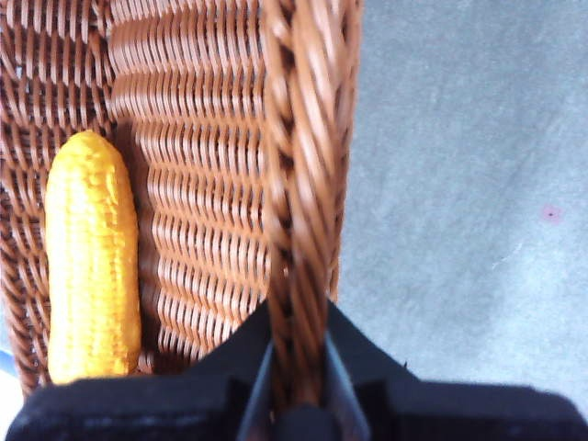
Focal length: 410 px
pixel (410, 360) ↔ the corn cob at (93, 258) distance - 21.0 centimeters
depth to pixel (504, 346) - 26.9 centimeters
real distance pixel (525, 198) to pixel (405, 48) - 12.3 centimeters
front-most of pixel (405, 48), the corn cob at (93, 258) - the corn cob at (93, 258)
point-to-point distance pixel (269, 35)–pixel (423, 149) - 20.3 centimeters
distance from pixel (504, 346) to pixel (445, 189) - 10.8 centimeters
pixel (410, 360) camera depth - 28.5 centimeters
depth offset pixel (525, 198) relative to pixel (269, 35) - 17.0 centimeters
